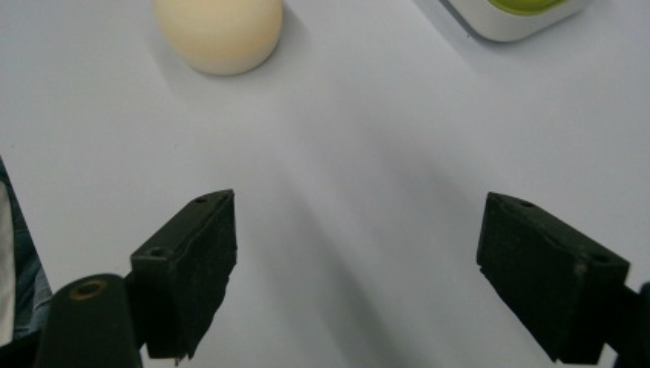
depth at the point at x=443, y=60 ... 19.5 cm
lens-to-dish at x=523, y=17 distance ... 17.9 cm
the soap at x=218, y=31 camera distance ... 15.9 cm
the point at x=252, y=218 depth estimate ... 16.4 cm
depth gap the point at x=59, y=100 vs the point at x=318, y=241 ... 2.5 cm
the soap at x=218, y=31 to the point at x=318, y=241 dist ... 11.2 cm
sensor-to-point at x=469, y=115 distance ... 18.3 cm
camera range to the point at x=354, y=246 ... 15.9 cm
